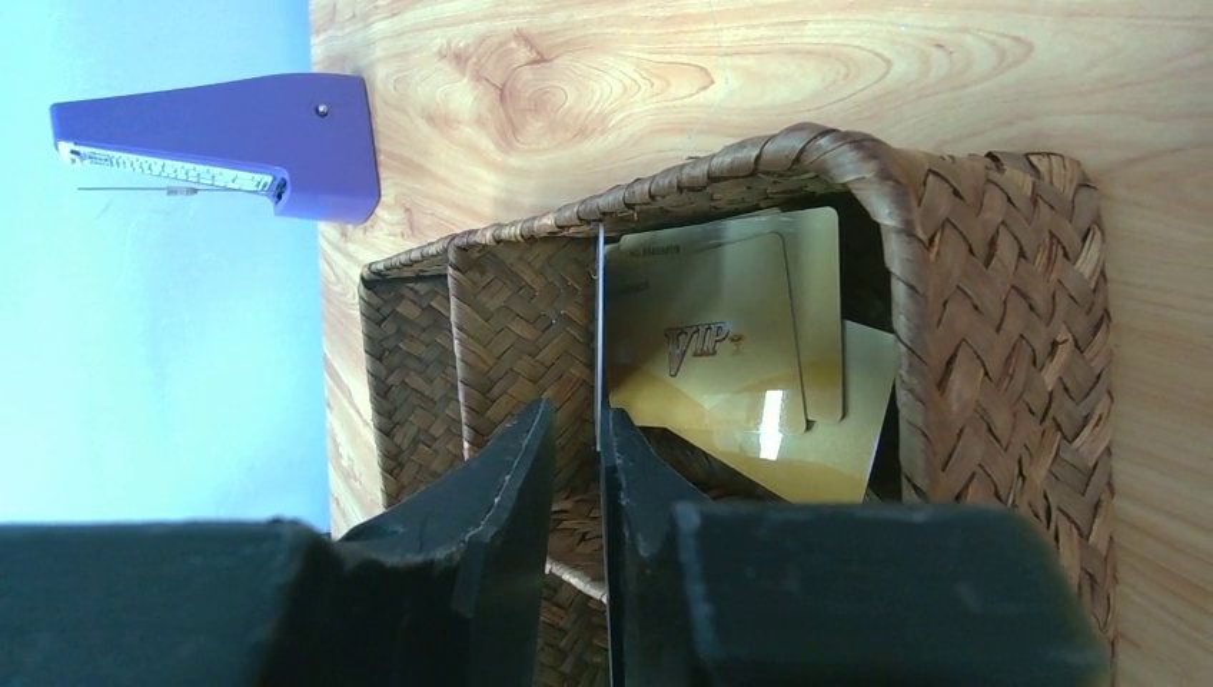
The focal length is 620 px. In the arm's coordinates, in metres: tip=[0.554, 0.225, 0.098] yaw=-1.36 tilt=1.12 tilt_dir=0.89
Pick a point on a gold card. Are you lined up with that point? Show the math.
Gold card: at (701, 364)
Where the gripper would land if lowered straight down: (727, 388)
Error right in the image ≈ -0.010 m
Error up in the image ≈ 0.006 m
Image right, in the arm's axes = (cos(yaw), sin(yaw)) = (cos(-1.36), sin(-1.36)) = (0.209, -0.978)
Image up, in the arm's axes = (-sin(yaw), cos(yaw)) = (0.978, 0.209)
Move = error right × image right + error up × image up = -0.010 × (0.209, -0.978) + 0.006 × (0.978, 0.209) = (0.004, 0.011) m
New position = tip + move = (0.554, 0.225) + (0.004, 0.011) = (0.558, 0.236) m
Length of the move = √(0.004² + 0.011²) = 0.012 m
Lined up (within 0.02 m)? 0.012 < 0.02, so yes
